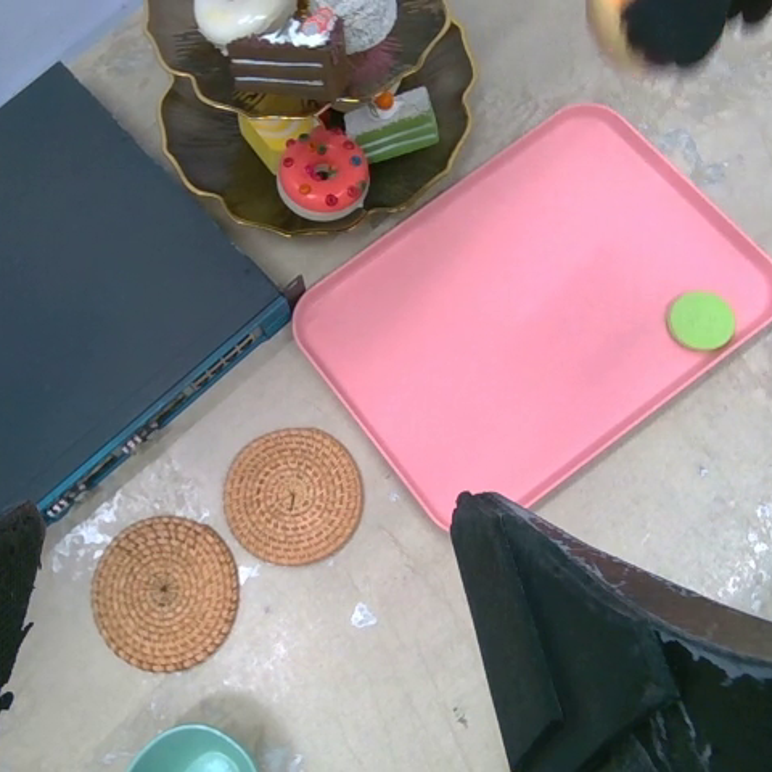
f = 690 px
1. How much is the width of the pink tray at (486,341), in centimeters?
30.4 centimeters
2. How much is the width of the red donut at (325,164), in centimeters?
6.6 centimeters
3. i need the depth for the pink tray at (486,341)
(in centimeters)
50.6 centimeters
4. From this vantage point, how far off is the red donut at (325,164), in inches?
19.7 inches
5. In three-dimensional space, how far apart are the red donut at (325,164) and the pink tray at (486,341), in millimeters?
174 millimeters
